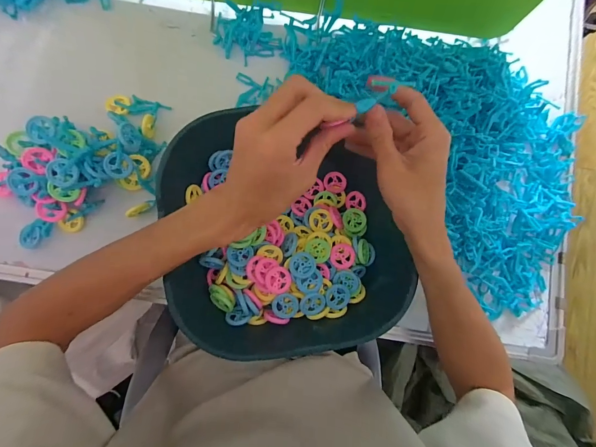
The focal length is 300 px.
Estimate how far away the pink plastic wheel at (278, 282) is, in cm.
33.9
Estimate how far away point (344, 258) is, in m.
0.35
